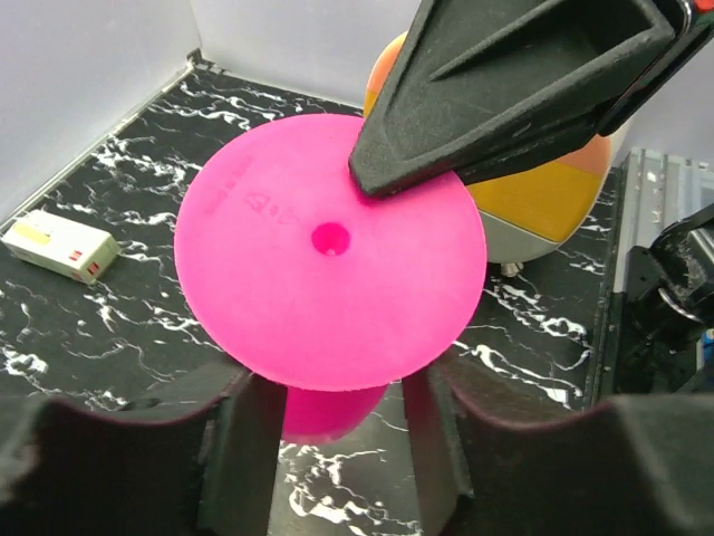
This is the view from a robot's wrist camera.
Q1. Please report the distance between the lens and the surface at (x=430, y=250). (in cm) Just the number.
A1. 10.5

Q2. Please report the distance between the lens and the surface at (x=468, y=511). (in cm) Just the number.
A2. 6.7

Q3. Please report the distance between the lens and the surface at (x=513, y=181). (in cm) Just the number.
A3. 37.9

